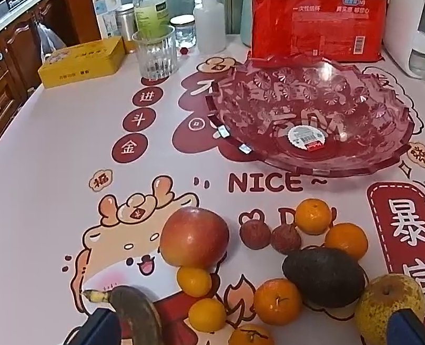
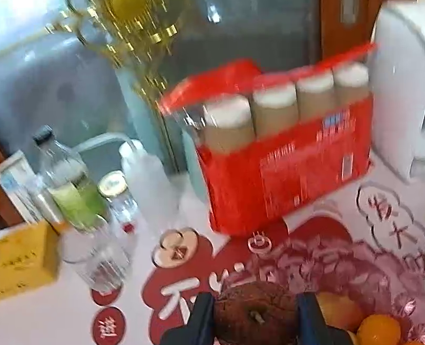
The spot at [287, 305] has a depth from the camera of 101 mm.
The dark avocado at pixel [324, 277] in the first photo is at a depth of 265 mm.
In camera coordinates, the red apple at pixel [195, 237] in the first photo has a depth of 293 mm.
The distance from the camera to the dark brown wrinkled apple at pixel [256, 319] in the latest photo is 99 mm.
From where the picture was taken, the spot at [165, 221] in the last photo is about 517 mm away.
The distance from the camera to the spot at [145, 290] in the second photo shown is 430 mm.
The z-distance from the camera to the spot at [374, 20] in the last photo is 476 mm.
